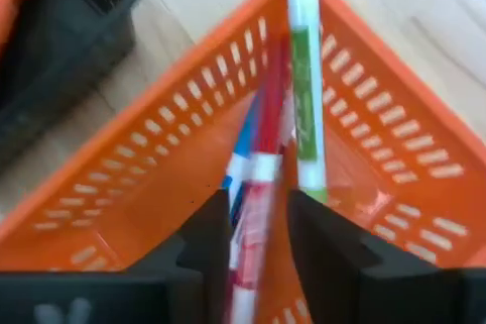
Question: Mirror this picture across its vertical midline: is the black tray at pixel column 72, row 14 now left or right of centre?
Answer: Right.

Question: If this photo were rotated 90 degrees counterclockwise, would the black tray at pixel column 72, row 14 end up nearer the bottom or top?
Answer: Bottom.

Question: Suppose someone pokes the orange tray at pixel column 421, row 186 so it slides right in the picture; does it go toward the centre or away from the centre of the frame?
Answer: Away from the centre.

